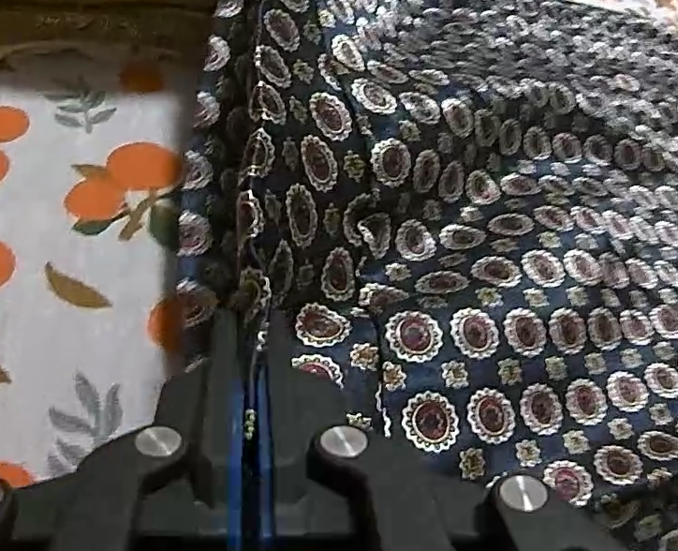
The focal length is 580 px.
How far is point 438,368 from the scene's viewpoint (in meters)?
0.156

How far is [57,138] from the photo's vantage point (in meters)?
0.185

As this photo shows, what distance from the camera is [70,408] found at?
0.134 m

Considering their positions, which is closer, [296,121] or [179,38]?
[296,121]

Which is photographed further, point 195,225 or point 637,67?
point 637,67

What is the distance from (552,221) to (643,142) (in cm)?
9.7

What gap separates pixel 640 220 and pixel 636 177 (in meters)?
0.035

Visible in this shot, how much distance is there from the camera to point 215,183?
0.162 meters

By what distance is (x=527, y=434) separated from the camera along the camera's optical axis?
0.490 feet

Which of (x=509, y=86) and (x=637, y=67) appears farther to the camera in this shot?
(x=637, y=67)

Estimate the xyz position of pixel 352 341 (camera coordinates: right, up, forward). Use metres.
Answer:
(0.004, -0.018, 0.156)

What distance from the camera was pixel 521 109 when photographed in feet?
0.730

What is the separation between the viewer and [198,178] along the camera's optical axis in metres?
0.162

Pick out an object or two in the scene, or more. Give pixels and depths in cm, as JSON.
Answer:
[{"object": "dark blue patterned cloth", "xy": [538, 231], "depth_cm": 20.1}, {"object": "orange-print sheet", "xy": [33, 231], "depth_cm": 16.0}]

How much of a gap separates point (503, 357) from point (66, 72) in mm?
195

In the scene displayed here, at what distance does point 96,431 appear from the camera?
13.3 centimetres

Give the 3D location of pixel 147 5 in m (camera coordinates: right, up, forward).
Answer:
(-0.071, 0.102, 0.192)

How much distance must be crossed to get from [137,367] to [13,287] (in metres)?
0.045
